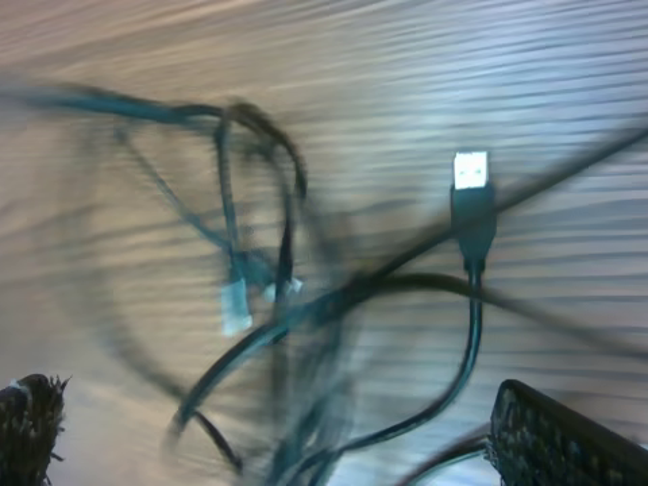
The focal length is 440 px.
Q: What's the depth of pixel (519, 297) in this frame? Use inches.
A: approx. 7.4 in
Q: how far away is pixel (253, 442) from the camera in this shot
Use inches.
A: approx. 9.4 in
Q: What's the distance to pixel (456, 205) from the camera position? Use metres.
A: approx. 0.190 m
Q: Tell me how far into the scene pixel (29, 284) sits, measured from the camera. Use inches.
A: approx. 11.2 in
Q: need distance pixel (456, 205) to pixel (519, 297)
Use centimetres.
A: approx. 4.5 cm
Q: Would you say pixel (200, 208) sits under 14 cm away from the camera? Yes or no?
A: no
